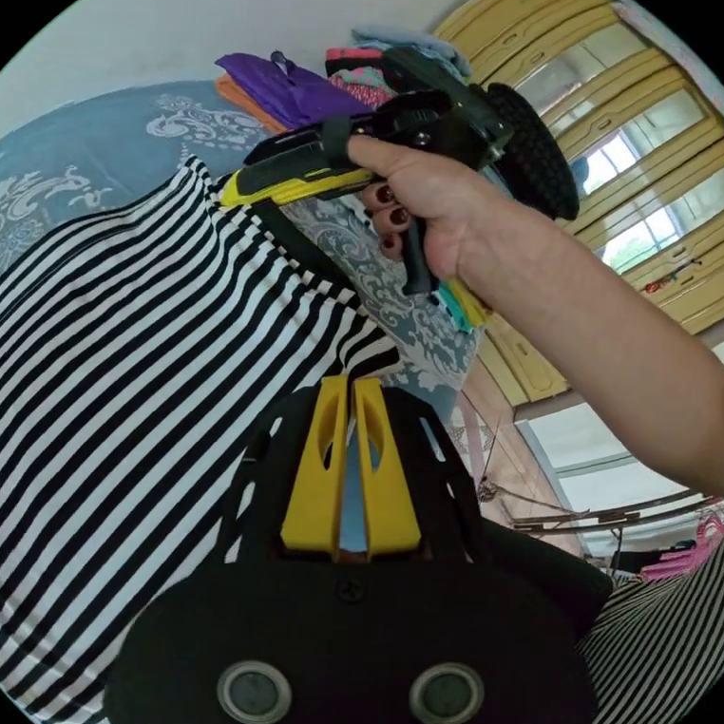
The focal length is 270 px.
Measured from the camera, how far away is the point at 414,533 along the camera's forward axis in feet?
0.196

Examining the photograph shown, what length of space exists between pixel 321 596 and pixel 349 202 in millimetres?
614

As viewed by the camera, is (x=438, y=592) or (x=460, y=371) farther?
(x=460, y=371)

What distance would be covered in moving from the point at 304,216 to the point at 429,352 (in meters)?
0.332

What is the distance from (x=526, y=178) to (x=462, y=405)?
1366mm

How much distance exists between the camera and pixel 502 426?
6.463 ft

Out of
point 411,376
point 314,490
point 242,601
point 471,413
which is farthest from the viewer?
point 471,413

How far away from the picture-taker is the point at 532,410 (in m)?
1.906

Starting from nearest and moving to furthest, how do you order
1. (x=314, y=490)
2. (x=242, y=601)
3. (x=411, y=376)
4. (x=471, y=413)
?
(x=242, y=601) → (x=314, y=490) → (x=411, y=376) → (x=471, y=413)

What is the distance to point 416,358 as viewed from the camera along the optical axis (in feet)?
1.413

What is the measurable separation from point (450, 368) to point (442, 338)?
6.0 cm

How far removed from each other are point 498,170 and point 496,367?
4.927 ft

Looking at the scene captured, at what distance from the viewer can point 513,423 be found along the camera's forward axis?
207.5 cm

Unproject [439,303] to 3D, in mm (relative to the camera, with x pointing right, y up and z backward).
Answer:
(158, 121, -530)

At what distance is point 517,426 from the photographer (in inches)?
79.68

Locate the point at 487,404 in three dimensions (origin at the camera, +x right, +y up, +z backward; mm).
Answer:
(974, -310, -1914)

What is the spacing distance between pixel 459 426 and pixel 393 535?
5.683ft

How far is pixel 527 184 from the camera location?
2.160 ft

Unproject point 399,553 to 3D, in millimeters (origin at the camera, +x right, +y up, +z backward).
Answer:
(10, -49, -58)

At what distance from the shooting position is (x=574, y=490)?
6.343 feet

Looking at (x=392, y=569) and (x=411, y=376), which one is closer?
(x=392, y=569)

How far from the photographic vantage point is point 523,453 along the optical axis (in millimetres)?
2057

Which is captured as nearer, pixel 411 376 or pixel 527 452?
pixel 411 376
